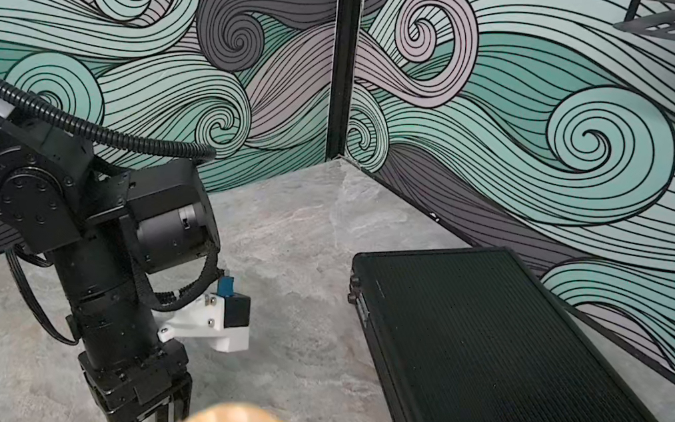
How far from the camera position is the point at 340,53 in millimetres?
917

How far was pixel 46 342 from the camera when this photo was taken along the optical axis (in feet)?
1.540

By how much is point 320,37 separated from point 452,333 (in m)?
0.584

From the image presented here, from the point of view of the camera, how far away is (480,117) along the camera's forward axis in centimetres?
75.6

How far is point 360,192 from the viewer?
0.866 meters

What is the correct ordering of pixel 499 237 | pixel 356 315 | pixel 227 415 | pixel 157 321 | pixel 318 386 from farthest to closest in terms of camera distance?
pixel 499 237, pixel 356 315, pixel 318 386, pixel 157 321, pixel 227 415

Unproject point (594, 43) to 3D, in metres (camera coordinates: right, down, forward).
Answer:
(0.296, -0.189, 0.615)

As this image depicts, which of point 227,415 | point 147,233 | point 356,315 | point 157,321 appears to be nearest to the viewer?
point 227,415

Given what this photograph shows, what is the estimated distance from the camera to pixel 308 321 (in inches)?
22.29

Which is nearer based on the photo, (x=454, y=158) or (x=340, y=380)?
(x=340, y=380)

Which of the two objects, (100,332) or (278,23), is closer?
(100,332)

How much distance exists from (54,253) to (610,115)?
63.4 centimetres

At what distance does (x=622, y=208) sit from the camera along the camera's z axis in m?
0.641

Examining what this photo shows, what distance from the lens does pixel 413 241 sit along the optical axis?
75.5cm

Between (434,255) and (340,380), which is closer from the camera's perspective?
(340,380)

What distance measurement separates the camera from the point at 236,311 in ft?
1.305

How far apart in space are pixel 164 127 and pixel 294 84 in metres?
0.276

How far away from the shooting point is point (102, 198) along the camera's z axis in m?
0.294

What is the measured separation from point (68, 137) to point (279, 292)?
369 millimetres

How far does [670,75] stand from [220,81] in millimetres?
596

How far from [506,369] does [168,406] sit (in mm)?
325

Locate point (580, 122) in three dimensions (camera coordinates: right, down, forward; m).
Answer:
(0.296, -0.107, 0.650)

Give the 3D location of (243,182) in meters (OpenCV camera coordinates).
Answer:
(-0.194, -0.055, 0.895)
